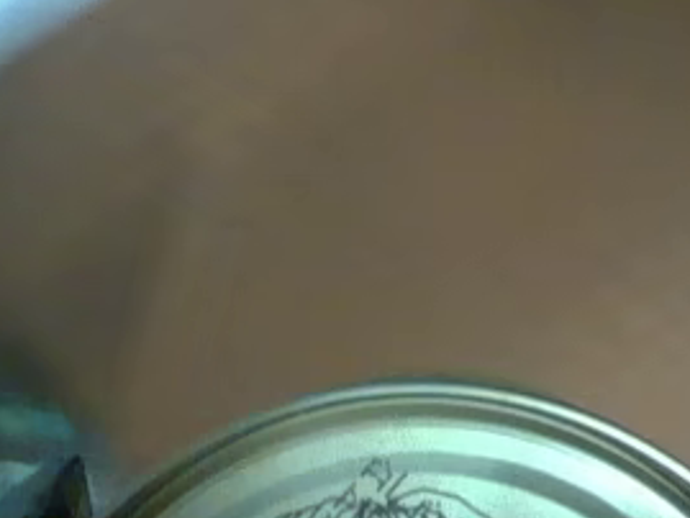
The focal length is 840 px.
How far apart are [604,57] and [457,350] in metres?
0.158

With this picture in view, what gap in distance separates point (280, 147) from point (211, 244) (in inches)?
2.37

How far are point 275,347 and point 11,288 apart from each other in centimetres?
15.2

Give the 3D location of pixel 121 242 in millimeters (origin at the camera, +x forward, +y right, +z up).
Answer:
(443, -114, 9)

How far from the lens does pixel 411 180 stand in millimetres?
404

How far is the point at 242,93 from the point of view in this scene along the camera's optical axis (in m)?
0.443

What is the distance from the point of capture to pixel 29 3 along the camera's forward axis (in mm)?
484

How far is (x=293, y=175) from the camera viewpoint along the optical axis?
423 mm

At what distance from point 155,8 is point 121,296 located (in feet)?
0.536

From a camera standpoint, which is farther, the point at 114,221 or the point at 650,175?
the point at 114,221

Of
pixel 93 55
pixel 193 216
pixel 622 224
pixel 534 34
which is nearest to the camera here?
pixel 622 224

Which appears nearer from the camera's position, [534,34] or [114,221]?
[534,34]

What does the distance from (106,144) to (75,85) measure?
4.4 cm

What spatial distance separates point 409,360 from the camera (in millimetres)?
385

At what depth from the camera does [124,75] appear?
1.533 feet

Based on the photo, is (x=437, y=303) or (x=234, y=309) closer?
(x=437, y=303)

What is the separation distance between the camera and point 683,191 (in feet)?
1.194

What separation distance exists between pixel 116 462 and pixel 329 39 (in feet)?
0.769

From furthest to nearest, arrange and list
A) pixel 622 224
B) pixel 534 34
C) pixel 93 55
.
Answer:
pixel 93 55 > pixel 534 34 > pixel 622 224

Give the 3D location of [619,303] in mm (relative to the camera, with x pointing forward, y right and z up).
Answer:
(362, 122, -20)

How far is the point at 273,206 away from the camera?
423mm

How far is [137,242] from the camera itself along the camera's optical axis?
441mm

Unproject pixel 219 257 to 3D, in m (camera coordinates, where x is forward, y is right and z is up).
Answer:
(0.425, -0.061, 0.001)
